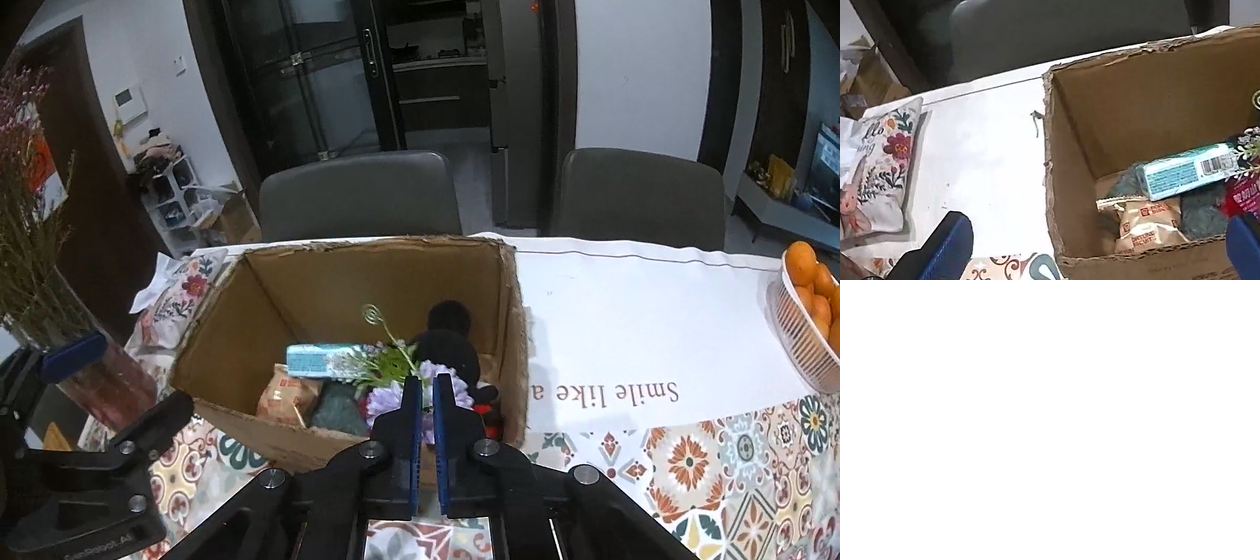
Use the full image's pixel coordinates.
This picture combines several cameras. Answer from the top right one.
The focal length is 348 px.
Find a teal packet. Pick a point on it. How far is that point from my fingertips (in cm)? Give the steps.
Where the fingertips would meet: pixel (1098, 211), depth ≈ 13.1 cm
Teal packet: pixel (1187, 173), depth ≈ 24.4 cm
Ahead = object depth - fingertip depth = 24.4 - 13.1 = 11.3 cm
Right of the fingertips ≈ 6.4 cm
Down from the fingertips ≈ 0.3 cm
Total distance = √(ahead² + right² + down²) = √(11.3² + 6.4² + 0.3²) = 13.0 cm
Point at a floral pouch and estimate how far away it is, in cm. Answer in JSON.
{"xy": [876, 177], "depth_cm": 35.8}
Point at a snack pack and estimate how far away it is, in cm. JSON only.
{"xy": [1147, 228], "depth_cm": 23.6}
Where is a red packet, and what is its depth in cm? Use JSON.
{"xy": [1250, 196], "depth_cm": 24.0}
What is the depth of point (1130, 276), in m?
0.169
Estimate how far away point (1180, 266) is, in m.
0.167
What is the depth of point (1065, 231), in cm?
17.5
